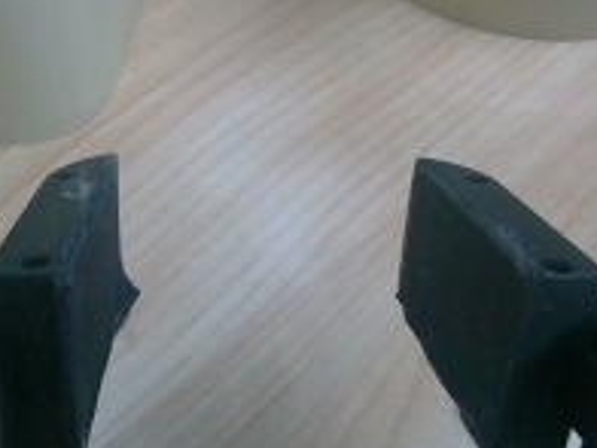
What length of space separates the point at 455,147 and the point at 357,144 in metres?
0.03

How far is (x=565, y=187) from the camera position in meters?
0.19

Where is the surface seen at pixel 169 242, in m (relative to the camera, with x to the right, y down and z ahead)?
(-0.033, 0.005, 0.167)

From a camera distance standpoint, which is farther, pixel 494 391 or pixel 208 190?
pixel 208 190

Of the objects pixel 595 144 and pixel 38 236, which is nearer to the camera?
pixel 38 236

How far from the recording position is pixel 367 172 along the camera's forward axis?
0.19 meters

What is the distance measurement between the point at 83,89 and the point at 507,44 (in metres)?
0.14

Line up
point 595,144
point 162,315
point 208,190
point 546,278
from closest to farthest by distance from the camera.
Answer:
point 546,278 < point 162,315 < point 208,190 < point 595,144

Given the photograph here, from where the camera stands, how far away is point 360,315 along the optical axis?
16.2 cm

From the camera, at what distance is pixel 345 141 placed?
0.628ft

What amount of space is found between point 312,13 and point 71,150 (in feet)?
0.31

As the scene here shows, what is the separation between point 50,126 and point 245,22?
0.250ft

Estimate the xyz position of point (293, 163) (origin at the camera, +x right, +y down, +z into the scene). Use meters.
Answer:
(-0.002, -0.017, 0.185)

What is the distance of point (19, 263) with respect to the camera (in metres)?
0.07

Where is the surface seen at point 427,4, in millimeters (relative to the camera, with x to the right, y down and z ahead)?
(42, -73, 225)

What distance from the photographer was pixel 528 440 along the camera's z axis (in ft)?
0.27

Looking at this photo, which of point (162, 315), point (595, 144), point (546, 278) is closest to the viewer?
point (546, 278)

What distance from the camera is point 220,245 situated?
16.8cm

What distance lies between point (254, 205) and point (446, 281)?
0.09m

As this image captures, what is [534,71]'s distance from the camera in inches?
8.49

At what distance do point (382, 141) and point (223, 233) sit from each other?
0.06 metres

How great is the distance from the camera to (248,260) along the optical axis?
0.547 feet

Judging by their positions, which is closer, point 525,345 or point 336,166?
point 525,345
